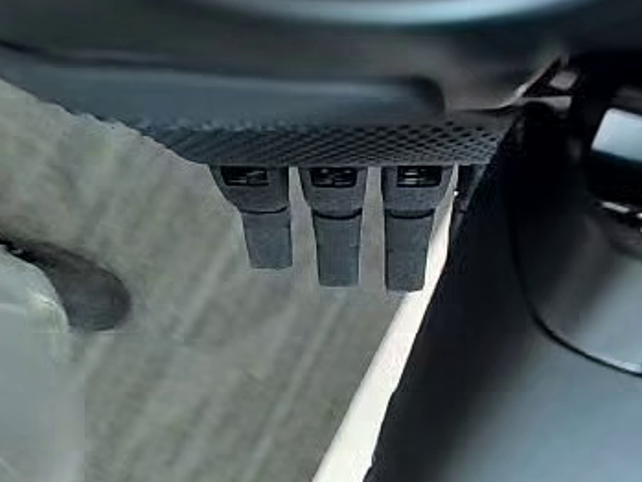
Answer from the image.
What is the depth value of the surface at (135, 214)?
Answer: 60.0 cm.
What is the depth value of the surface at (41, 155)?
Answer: 55.6 cm.
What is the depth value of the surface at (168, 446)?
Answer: 64.8 cm.
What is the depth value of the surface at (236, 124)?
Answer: 7.2 cm.
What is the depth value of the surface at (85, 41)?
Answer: 5.7 cm.
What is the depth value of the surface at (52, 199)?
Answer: 56.4 cm.
